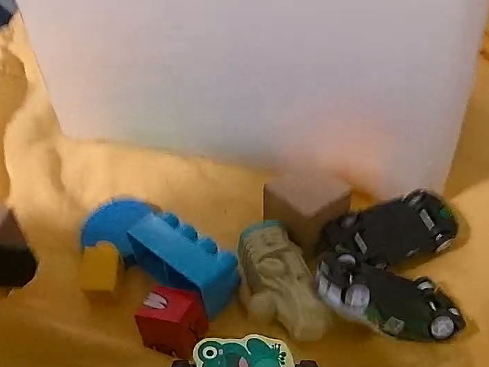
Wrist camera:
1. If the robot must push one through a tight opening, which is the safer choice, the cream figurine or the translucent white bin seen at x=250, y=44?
the cream figurine
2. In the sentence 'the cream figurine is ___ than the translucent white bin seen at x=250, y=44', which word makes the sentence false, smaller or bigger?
bigger
